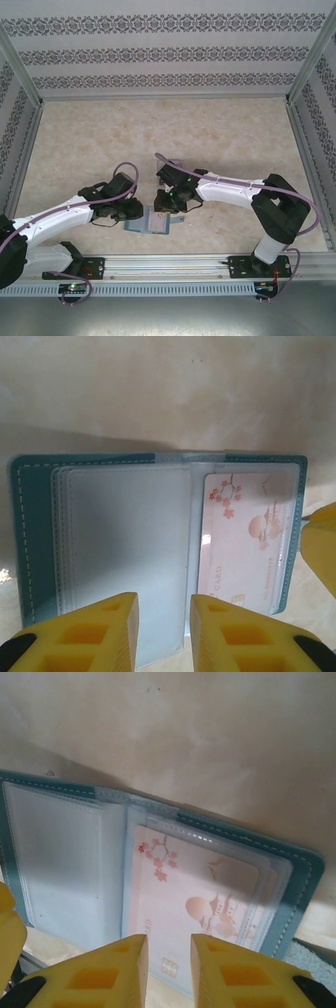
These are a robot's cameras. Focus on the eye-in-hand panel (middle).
Operator: Give the end-effector-frame move to the card holder at (x=30, y=546), all three parts. A rough figure will do.
Robot: left 0.05 m; up 0.01 m; forward 0.02 m
Operator: What's the approach distance from the fingertips to the pale card at (x=252, y=539)? A rough figure will do.
Robot: 0.06 m
Operator: How much lateral travel brings the tool tip in line with the pale card at (x=252, y=539)? A rough figure will do.
Robot: right 0.05 m
